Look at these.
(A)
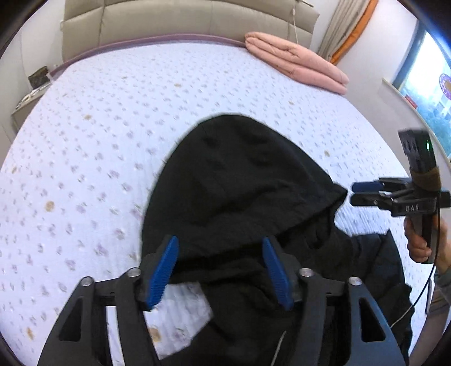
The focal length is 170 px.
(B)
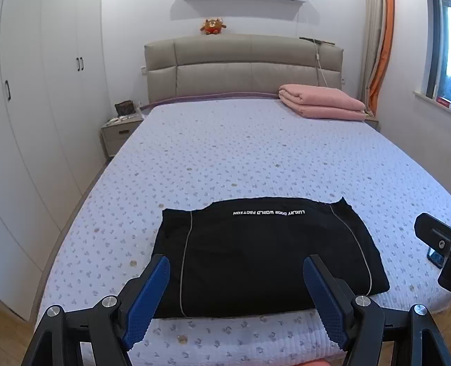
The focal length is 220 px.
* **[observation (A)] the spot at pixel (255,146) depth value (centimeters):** 26
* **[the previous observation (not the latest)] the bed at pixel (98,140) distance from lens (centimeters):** 25
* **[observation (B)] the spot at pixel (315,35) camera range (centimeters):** 184
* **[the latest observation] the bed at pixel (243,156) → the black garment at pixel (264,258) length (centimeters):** 64
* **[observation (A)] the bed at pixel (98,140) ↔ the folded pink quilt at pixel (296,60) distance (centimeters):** 92
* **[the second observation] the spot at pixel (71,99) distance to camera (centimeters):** 139
